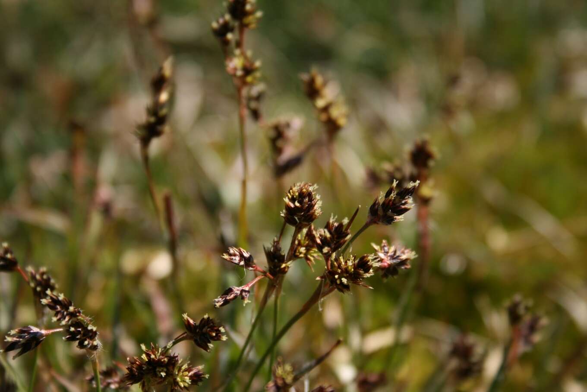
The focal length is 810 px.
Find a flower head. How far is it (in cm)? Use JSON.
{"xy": [349, 272], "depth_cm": 12.5}
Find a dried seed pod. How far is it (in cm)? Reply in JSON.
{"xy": [158, 105], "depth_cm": 14.8}
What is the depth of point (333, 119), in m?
0.16
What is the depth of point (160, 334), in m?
0.18
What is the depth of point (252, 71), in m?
0.15
